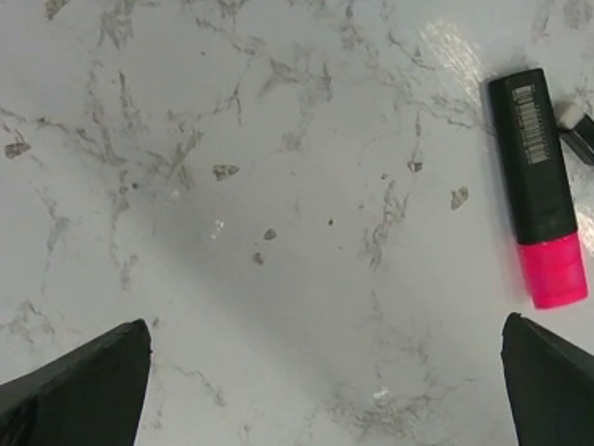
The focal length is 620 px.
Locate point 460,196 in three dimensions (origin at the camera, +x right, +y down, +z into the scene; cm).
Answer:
(7.4, -1.2, 27.6)

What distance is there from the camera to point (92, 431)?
11.4 cm

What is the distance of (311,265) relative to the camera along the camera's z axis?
0.912ft

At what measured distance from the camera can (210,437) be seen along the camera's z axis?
29.2 cm

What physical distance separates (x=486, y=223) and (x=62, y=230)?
0.187 m

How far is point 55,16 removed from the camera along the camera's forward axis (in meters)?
0.253

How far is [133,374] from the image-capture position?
13.8 cm

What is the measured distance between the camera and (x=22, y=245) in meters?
0.269

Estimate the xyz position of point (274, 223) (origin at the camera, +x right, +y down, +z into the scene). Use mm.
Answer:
(-9, 0, 274)

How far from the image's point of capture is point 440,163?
0.272 metres

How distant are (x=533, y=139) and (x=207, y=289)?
0.156m

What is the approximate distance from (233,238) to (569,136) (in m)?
0.153

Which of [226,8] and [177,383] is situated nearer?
[226,8]

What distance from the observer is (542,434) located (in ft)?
0.381

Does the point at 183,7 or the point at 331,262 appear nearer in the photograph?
the point at 183,7

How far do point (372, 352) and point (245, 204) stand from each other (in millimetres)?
92
